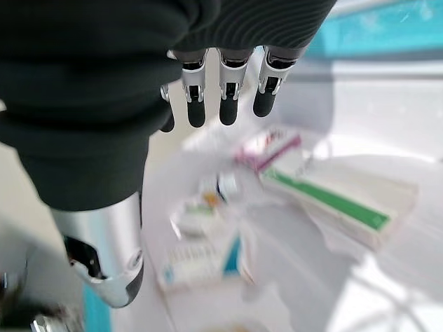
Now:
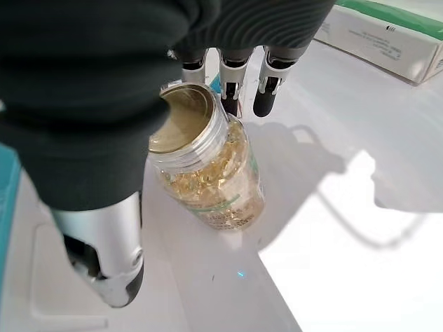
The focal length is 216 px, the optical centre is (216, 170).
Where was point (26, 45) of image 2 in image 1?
on the gripper
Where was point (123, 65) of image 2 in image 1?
on the gripper
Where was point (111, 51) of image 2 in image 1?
on the gripper
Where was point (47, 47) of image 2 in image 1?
on the gripper
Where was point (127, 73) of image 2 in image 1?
on the gripper
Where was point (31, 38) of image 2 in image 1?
on the gripper
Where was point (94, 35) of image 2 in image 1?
on the gripper
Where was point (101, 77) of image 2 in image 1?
on the gripper
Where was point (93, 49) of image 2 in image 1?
on the gripper
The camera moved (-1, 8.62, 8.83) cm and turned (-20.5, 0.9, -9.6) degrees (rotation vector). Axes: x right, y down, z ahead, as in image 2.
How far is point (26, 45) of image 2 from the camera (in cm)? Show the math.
In image 1: it moves with the camera, so can't triangulate
Depth ≈ 4.0 cm
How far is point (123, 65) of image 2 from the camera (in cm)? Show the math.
In image 1: it moves with the camera, so can't triangulate
Depth ≈ 4.7 cm
